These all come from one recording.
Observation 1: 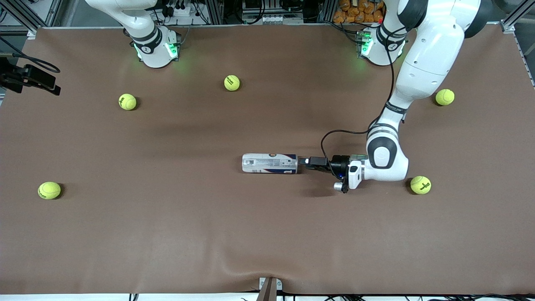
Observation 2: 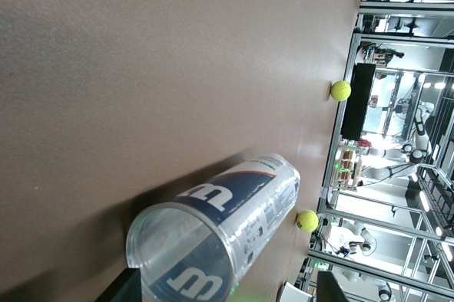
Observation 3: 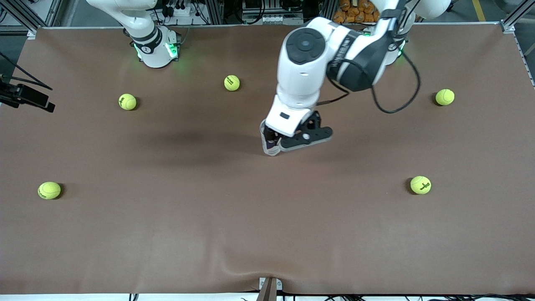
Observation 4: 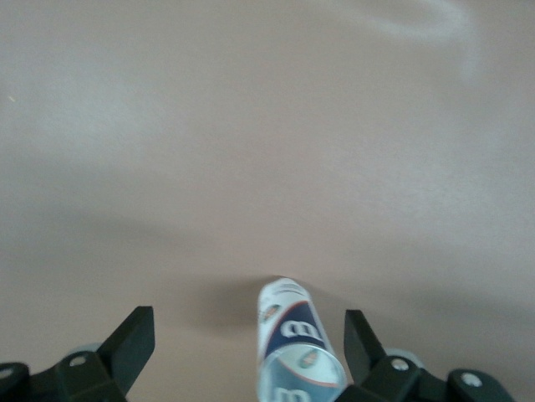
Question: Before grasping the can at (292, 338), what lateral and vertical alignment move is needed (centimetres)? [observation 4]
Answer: 3 to the right, then 7 down

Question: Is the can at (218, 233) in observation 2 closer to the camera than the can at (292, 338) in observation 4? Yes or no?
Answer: Yes.

